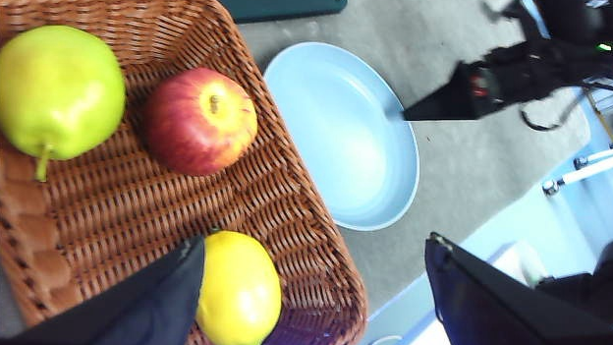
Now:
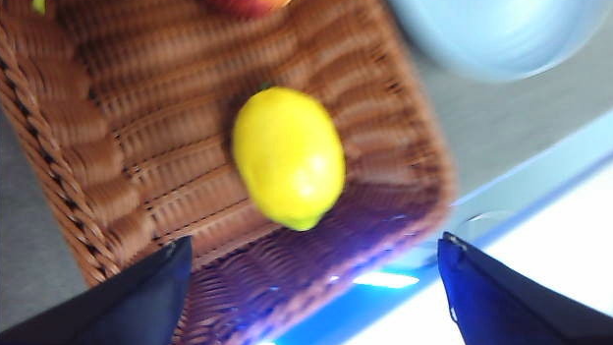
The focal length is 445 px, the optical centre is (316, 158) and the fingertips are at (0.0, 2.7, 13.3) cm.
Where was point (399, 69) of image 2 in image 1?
[319, 210]
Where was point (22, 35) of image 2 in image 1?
[17, 198]
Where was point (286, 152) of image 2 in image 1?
[236, 284]
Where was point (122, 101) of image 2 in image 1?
[85, 250]
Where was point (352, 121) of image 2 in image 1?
[279, 255]
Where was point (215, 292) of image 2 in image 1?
out of view
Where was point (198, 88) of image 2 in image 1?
[151, 235]
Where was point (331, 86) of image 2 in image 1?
[261, 227]
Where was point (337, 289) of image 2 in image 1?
out of view
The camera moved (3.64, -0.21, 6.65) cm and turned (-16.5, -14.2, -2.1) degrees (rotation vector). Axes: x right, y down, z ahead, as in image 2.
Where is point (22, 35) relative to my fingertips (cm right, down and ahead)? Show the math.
In image 1: (17, 198)
Lens distortion: small
With the camera's turn undone = (17, 198) rotated by (16.5, 14.2, 2.1) degrees = (155, 63)
Parallax in x = 155 - 22 = 133 px
Pixels from centre = 155 - 316 = -161 px
Depth = (focal length * move right - pixels from centre * move ahead) / parallax = (445 * 3.64 - (-161) * 6.65) / 133 = (1619.8 - (-1070.65)) / 133 = 2690.45 / 133 = 20.2 cm
Right of the camera = (x - centre x) * depth / focal length = (22 - 316) * 20.2 / 445 = -13.3 cm
Down from the camera = (y - centre y) * depth / focal length = (35 - 158) * 20.2 / 445 = -5.6 cm
From the fingertips = (right, down, depth) - fingertips = (-13.3, -5.6, 20.2) - (0.0, 2.7, 13.3) = (-13.3, -8.3, 6.9) cm
If I closed now, would that point be between the fingertips? no
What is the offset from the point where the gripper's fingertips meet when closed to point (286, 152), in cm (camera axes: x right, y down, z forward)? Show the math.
In image 1: (236, 284)
Lens distortion: small
With the camera's turn undone = (236, 284) rotated by (16.5, 14.2, 2.1) degrees = (347, 150)
Parallax in x = 347 - 286 = 61 px
Pixels from centre = 347 - 316 = 31 px
Depth = (focal length * move right - pixels from centre * move ahead) / parallax = (445 * 3.64 - 31 * 6.65) / 61 = (1619.8 - 206.15) / 61 = 1413.65 / 61 = 23.2 cm
Right of the camera = (x - centre x) * depth / focal length = (286 - 316) * 23.2 / 445 = -1.6 cm
Down from the camera = (y - centre y) * depth / focal length = (152 - 158) * 23.2 / 445 = -0.3 cm
From the fingertips = (right, down, depth) - fingertips = (-1.6, -0.3, 23.2) - (0.0, 2.7, 13.3) = (-1.6, -3.0, 9.9) cm
If I closed now, would that point be between the fingertips? no
